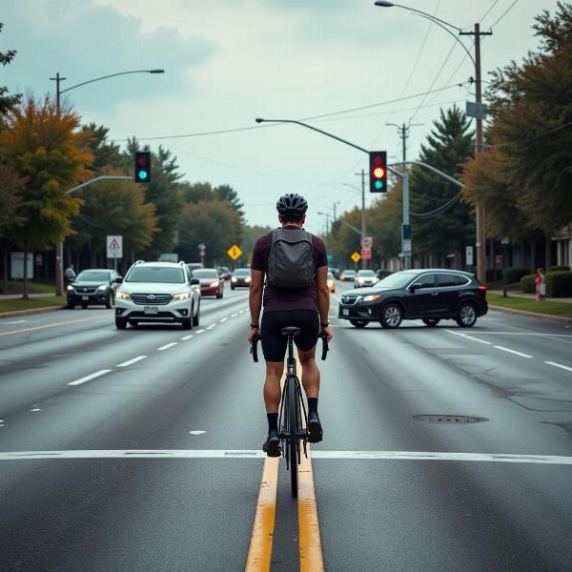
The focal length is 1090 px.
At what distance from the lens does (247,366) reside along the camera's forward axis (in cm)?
1683

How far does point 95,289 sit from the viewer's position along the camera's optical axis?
141ft

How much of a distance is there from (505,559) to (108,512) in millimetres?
2456

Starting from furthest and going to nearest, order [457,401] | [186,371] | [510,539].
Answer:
[186,371]
[457,401]
[510,539]

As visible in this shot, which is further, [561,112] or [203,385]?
[561,112]

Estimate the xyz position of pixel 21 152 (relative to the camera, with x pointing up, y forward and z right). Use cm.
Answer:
(583, 4722, -1151)

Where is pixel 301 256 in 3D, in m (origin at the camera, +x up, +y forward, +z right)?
(0.19, 7.27, 0.11)

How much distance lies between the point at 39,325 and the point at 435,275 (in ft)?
36.2

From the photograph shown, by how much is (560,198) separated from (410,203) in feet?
156

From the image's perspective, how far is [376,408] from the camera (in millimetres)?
11656

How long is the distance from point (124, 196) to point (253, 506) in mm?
71115

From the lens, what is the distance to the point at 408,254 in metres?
50.9

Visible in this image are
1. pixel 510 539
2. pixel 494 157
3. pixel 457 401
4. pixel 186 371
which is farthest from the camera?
pixel 494 157

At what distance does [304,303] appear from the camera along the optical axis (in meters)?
7.33

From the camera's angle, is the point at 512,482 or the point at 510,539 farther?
the point at 512,482

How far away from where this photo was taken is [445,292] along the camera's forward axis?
96.1ft

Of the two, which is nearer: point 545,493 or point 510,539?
point 510,539

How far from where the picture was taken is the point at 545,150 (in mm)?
31828

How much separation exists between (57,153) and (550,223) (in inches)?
898

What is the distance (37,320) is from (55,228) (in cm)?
1393

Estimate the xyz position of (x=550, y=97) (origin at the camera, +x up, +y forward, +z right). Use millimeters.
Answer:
(5522, 31828, 7759)

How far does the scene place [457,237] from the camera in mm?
79875

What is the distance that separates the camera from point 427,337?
25312mm
